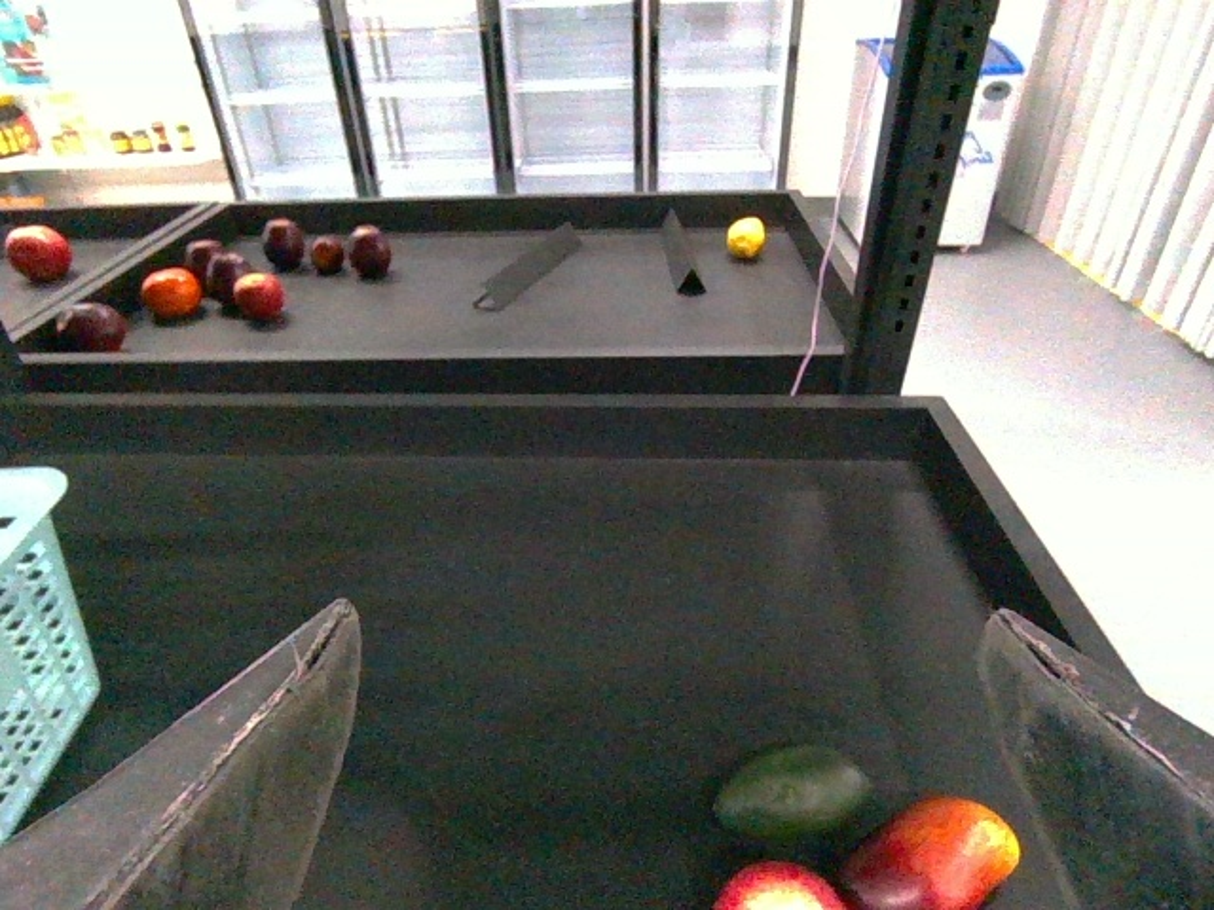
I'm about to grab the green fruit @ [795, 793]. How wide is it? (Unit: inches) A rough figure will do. Roughly 2 in.
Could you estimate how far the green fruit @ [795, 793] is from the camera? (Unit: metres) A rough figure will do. Roughly 0.46 m.
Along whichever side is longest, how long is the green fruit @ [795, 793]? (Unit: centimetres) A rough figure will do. Roughly 9 cm.
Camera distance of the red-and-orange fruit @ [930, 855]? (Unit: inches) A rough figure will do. Roughly 16 in.
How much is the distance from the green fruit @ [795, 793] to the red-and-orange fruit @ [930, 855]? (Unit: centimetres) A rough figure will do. Roughly 8 cm.
